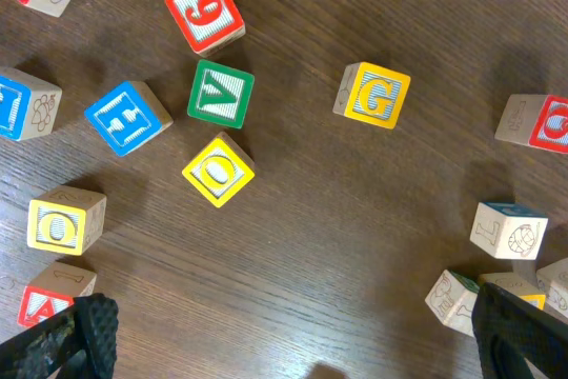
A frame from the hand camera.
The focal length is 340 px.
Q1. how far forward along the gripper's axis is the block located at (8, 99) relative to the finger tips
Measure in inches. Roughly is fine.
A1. About 4 inches.

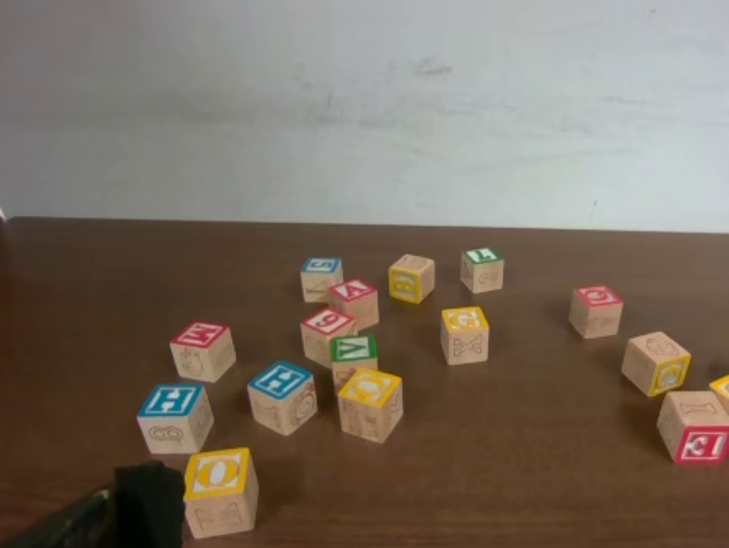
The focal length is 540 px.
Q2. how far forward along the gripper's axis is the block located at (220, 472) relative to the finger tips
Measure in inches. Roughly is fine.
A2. About 5 inches.

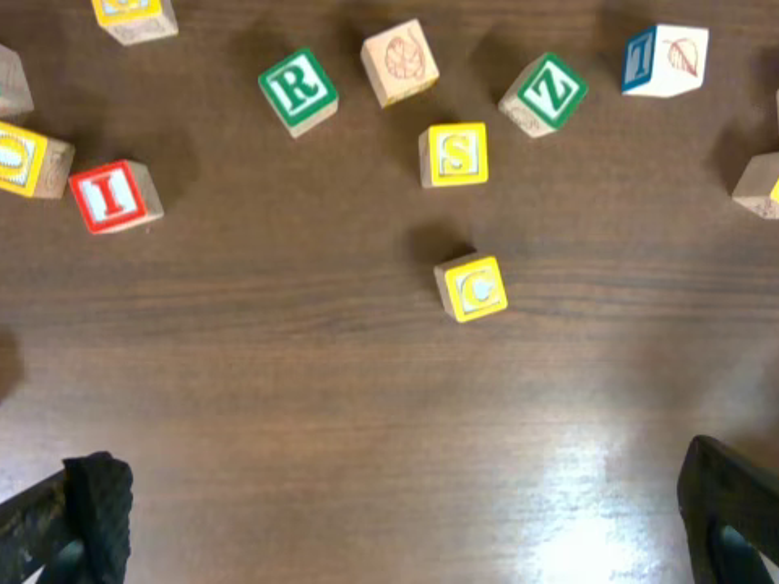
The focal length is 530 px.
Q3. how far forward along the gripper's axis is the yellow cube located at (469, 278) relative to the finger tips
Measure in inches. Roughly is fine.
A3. About 8 inches.

